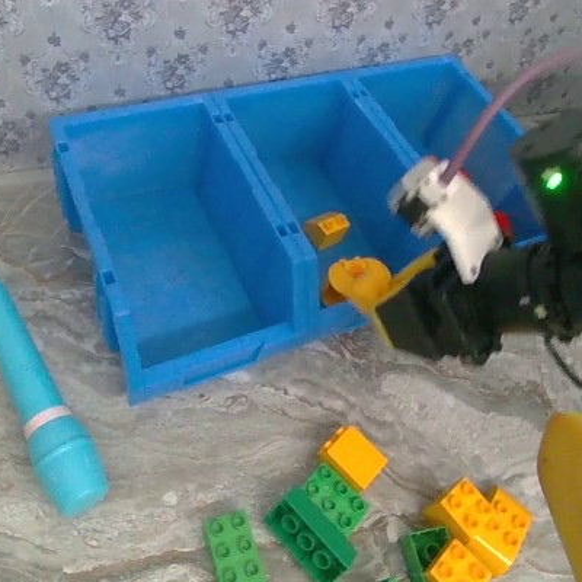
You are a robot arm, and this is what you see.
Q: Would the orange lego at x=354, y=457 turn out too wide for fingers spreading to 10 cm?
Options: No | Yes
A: No
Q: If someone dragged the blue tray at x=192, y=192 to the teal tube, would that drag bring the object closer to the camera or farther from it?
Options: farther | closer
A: closer
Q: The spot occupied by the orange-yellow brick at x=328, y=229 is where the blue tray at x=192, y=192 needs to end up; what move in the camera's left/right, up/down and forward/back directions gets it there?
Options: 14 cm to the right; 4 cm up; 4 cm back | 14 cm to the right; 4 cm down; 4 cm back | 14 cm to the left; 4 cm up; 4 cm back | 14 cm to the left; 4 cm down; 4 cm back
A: 14 cm to the right; 4 cm down; 4 cm back
